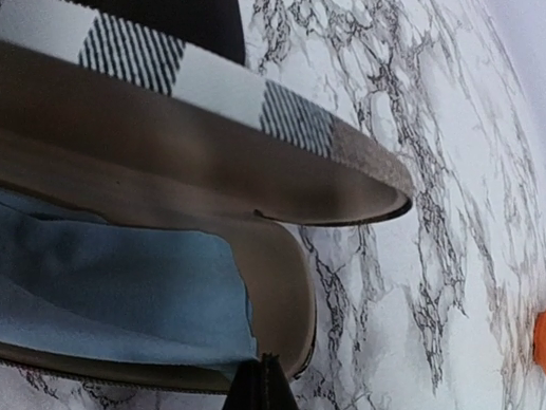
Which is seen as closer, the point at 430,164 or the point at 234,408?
the point at 234,408

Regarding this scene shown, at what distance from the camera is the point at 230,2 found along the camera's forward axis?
11.7cm

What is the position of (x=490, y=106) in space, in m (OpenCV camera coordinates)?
(0.215, -0.094, 0.305)

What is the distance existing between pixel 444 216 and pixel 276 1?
0.540 feet

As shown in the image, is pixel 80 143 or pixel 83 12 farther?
pixel 80 143

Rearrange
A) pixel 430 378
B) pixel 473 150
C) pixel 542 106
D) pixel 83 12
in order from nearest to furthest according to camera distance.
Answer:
1. pixel 83 12
2. pixel 430 378
3. pixel 473 150
4. pixel 542 106

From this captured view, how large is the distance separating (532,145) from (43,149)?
0.47 metres

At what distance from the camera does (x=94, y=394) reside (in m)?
0.10

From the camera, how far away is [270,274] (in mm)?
123

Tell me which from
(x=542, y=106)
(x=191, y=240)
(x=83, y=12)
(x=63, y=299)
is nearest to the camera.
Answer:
(x=83, y=12)

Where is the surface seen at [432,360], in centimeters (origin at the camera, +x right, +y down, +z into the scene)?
(9.4, 9.2, 18.8)

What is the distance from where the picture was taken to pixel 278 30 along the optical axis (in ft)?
0.57

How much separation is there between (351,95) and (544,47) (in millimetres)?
420

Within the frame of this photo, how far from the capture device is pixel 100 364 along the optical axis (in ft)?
0.27

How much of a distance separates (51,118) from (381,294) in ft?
0.53

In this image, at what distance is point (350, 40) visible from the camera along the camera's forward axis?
0.20m

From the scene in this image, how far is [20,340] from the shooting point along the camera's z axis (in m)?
0.07

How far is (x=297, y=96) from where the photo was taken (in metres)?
0.07

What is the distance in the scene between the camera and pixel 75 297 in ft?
0.30

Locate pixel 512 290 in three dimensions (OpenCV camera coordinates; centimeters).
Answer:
(20.5, 7.4, 26.0)

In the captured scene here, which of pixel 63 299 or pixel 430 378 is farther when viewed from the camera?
pixel 430 378

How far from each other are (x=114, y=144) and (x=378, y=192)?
0.07 metres

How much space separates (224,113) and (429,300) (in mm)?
181
